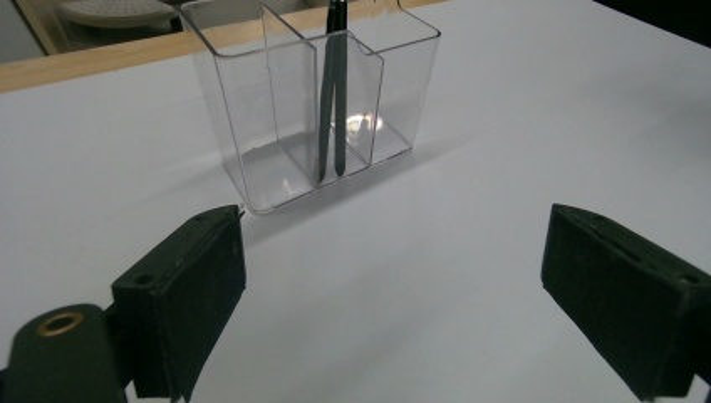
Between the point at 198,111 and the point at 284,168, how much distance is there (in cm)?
12.4

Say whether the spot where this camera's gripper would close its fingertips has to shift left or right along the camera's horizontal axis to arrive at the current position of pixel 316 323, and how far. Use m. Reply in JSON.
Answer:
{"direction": "left", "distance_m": 0.029}

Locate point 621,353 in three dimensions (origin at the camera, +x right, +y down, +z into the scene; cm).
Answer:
(5.3, 3.0, 7.2)

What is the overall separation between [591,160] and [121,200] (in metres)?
0.329

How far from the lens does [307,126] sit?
0.194 metres

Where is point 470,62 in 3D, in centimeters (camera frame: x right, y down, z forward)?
(11.4, -13.9, 36.3)

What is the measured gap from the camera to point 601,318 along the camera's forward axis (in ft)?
0.251

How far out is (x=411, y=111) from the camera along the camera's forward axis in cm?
23.7

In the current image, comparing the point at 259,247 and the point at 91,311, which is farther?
the point at 259,247

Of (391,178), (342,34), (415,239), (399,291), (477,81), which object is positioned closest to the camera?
(342,34)

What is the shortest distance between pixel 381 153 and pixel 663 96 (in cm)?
30.2

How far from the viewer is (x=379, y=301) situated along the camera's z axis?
189 mm

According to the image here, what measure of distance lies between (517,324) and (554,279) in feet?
0.355

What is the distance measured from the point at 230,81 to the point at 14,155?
0.643ft

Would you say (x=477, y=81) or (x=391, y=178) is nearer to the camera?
(x=391, y=178)

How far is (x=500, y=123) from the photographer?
0.300m

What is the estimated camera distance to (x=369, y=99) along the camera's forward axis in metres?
0.206

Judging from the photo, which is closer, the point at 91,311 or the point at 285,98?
the point at 91,311

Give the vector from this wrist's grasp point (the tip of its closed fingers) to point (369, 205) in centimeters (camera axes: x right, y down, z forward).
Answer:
(-0.1, -0.5, 11.8)

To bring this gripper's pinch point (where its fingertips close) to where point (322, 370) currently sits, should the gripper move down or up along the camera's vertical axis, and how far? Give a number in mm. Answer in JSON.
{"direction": "down", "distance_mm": 69}

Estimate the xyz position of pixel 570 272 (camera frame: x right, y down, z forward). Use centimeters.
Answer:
(5.0, 1.7, 8.5)

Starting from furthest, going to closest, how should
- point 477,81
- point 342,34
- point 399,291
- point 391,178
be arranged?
point 477,81 → point 391,178 → point 399,291 → point 342,34

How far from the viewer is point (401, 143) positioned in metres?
0.255

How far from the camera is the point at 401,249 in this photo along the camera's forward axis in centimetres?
21.1

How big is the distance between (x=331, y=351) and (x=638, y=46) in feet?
1.610

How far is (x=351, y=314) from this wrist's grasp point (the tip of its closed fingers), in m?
0.086

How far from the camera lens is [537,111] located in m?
0.315
